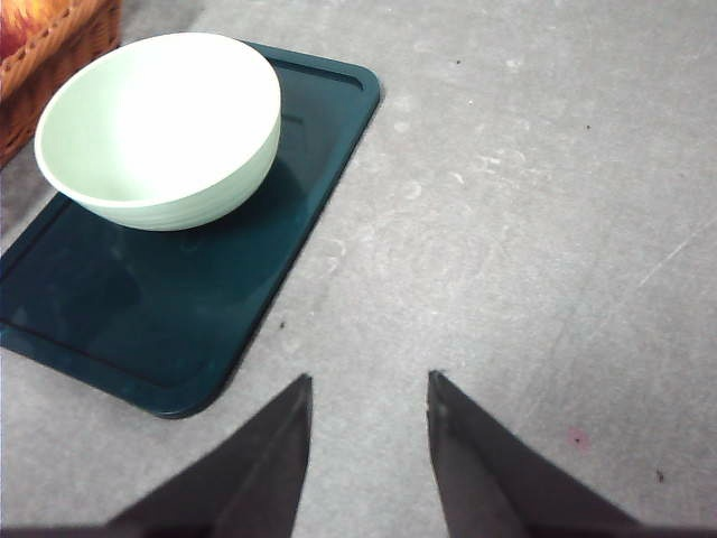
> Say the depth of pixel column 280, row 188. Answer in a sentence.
It's about 320mm away.
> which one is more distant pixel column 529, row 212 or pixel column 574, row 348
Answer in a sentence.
Pixel column 529, row 212 is further away.
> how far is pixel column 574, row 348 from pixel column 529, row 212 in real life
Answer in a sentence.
My estimate is 87mm.
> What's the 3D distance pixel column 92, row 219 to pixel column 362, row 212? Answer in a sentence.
That's roughly 167mm.
